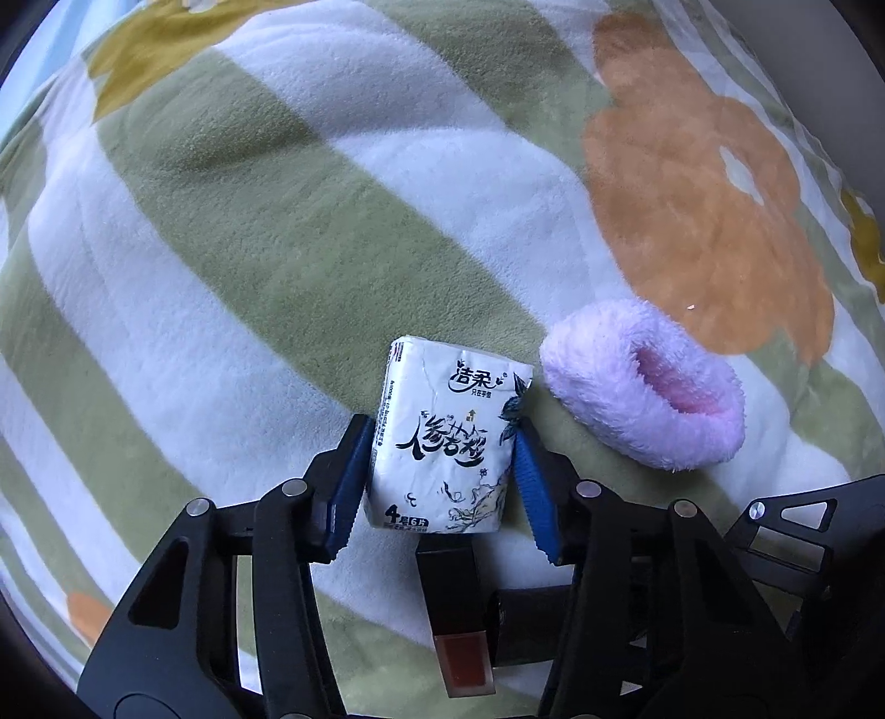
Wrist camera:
Operator: Do you know how wide the white tissue pack is?
Robot: 4.2 centimetres
Operator: Can you tell how far the red lip gloss is from the camera?
Robot: 8.8 centimetres
